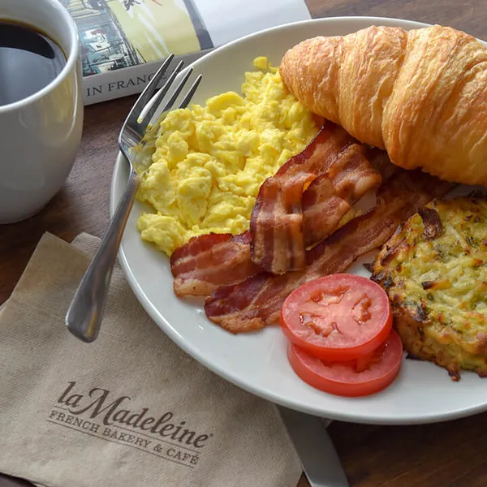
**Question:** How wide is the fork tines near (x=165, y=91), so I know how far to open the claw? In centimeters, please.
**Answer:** 2.7 centimeters.

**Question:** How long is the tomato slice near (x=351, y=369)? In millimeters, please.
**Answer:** 55 millimeters.

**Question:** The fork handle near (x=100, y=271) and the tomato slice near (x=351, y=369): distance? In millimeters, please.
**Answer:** 143 millimeters.

